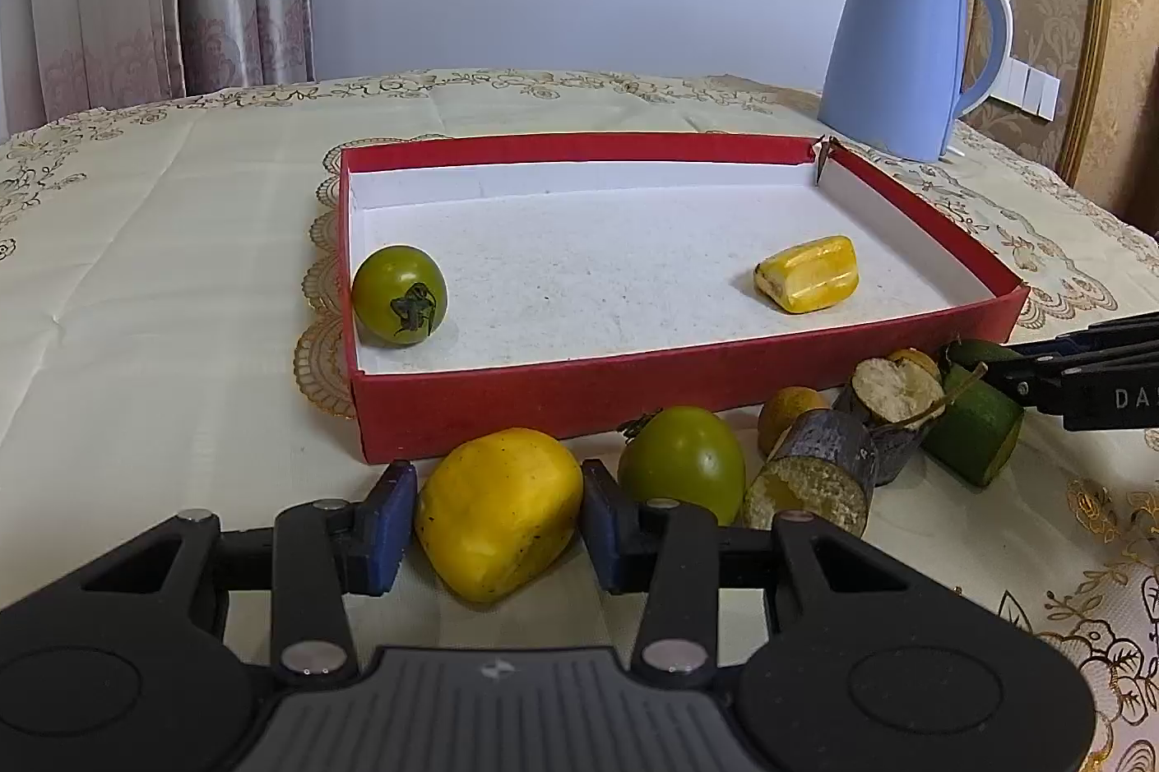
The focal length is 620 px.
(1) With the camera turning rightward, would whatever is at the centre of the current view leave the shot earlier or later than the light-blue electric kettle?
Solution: Earlier
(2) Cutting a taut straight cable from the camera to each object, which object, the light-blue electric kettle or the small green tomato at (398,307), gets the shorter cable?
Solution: The small green tomato
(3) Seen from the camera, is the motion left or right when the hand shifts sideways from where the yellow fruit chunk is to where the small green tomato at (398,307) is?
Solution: Left
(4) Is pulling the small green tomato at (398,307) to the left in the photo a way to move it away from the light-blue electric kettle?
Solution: Yes
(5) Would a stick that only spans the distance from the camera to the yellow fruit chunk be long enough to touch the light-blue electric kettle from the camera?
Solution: No
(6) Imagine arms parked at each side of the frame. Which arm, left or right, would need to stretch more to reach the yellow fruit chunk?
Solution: Left
